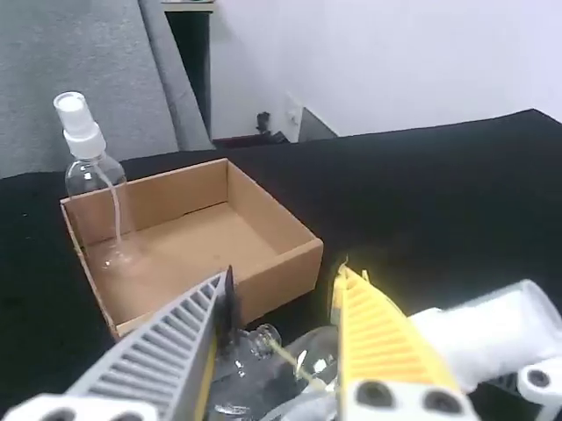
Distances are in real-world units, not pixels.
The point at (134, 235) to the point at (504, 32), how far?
about 31.5 inches

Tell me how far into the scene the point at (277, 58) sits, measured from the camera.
about 63.5 inches

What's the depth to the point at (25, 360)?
about 10.6 inches

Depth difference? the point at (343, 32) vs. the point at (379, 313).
about 43.7 inches

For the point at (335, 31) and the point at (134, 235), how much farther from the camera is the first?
about 34.5 inches

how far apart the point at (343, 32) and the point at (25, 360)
about 47.2 inches

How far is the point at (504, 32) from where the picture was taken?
about 30.6 inches

